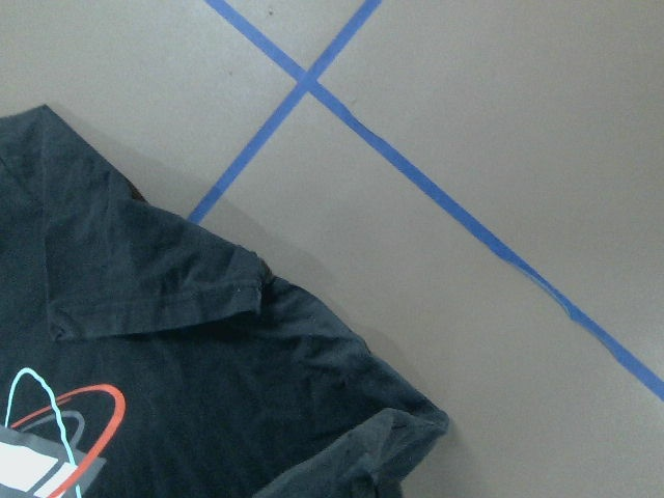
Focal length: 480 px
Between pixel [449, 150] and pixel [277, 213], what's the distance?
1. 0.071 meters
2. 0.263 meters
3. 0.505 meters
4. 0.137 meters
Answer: 4
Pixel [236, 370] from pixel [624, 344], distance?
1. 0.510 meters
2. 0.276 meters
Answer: 2
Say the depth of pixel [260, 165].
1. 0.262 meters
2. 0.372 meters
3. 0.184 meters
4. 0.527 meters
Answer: 2
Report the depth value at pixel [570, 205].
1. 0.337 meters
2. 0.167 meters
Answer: 1
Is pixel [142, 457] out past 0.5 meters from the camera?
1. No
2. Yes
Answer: 1
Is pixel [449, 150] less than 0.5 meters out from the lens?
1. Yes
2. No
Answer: 1
